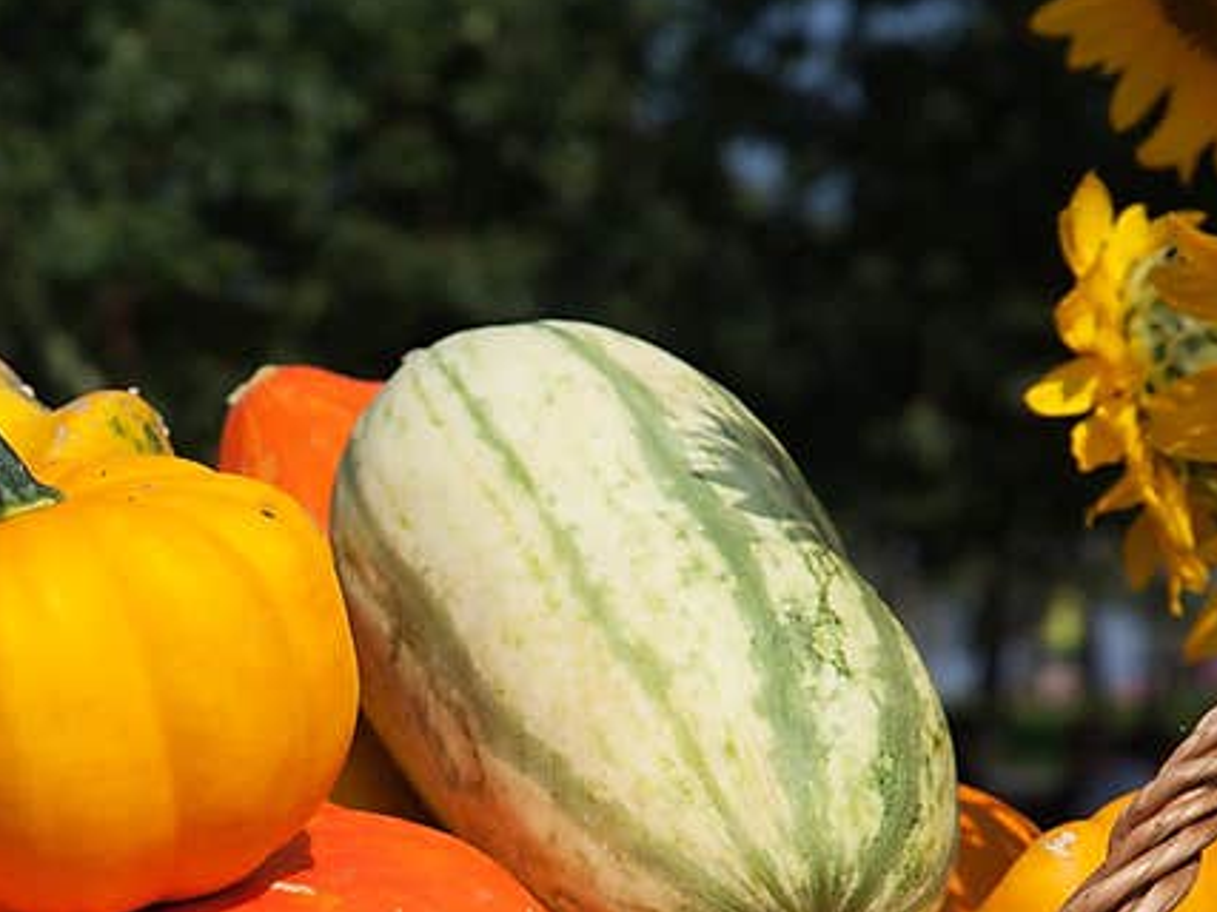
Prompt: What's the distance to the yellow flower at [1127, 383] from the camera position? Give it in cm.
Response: 110.7 centimetres

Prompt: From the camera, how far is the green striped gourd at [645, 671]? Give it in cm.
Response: 103.7 centimetres

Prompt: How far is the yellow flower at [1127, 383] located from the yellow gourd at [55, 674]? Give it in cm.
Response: 32.2 centimetres

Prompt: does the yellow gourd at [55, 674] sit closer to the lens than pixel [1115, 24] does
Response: yes

